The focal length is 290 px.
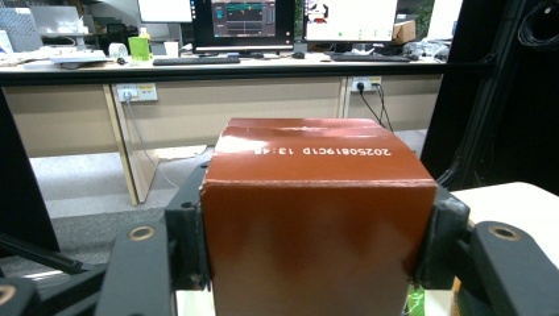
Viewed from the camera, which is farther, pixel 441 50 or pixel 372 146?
pixel 441 50

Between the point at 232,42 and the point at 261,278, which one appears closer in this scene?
the point at 261,278

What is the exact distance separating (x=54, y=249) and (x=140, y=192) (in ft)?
1.67

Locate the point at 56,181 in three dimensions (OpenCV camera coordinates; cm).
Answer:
(-138.7, 14.1, 176.9)

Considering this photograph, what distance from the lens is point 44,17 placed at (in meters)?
3.79

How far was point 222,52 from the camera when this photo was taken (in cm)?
172.3

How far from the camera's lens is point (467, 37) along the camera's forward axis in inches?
44.99

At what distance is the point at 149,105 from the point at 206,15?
64.7cm

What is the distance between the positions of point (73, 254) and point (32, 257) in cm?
18.6

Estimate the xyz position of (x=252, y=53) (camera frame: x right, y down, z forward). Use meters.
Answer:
(-0.161, -0.645, 1.753)

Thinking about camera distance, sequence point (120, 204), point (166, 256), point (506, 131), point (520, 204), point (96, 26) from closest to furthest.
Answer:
point (166, 256) < point (520, 204) < point (506, 131) < point (120, 204) < point (96, 26)

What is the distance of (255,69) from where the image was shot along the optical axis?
0.95 meters

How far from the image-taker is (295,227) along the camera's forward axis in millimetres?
72

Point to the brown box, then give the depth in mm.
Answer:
[317, 223], 72 mm

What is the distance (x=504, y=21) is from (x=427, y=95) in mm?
612

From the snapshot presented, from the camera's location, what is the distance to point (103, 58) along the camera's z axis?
1380 millimetres

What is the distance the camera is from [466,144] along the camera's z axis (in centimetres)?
130.5

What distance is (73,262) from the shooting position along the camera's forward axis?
110.0 cm
